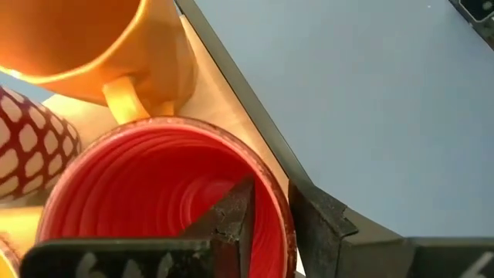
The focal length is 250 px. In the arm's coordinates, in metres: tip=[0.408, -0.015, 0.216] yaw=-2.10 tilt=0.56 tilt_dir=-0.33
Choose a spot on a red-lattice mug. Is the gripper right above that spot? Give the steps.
Red-lattice mug: at (32, 139)
Where the gripper would land: (278, 188)
Gap right in the picture ≈ -0.142 m
Gap up in the picture ≈ 0.026 m
Picture right, in the arm's axes = (cos(yaw), sin(yaw)) = (cos(-2.10), sin(-2.10)) = (-0.505, -0.863)
Picture up, in the arm's axes = (-sin(yaw), cos(yaw)) = (0.863, -0.505)
Move = gap right × picture right + gap up × picture up = -0.142 × (-0.505, -0.863) + 0.026 × (0.863, -0.505) = (0.094, 0.109) m
Goal = tip + move = (0.408, -0.015) + (0.094, 0.109) = (0.502, 0.094) m
Length of the move = √(0.094² + 0.109²) = 0.144 m
Lined up (within 0.02 m)? 0.144 ≥ 0.02, so no
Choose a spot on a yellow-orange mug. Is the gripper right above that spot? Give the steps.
Yellow-orange mug: at (92, 46)
Where the gripper would land: (278, 188)
Gap right in the picture ≈ -0.116 m
Gap up in the picture ≈ 0.089 m
Picture right, in the arm's axes = (cos(yaw), sin(yaw)) = (cos(-2.10), sin(-2.10)) = (-0.505, -0.863)
Picture up, in the arm's axes = (-sin(yaw), cos(yaw)) = (0.863, -0.505)
Move = gap right × picture right + gap up × picture up = -0.116 × (-0.505, -0.863) + 0.089 × (0.863, -0.505) = (0.135, 0.055) m
Goal = tip + move = (0.408, -0.015) + (0.135, 0.055) = (0.543, 0.040) m
Length of the move = √(0.135² + 0.055²) = 0.146 m
Lined up (within 0.02 m)? 0.146 ≥ 0.02, so no
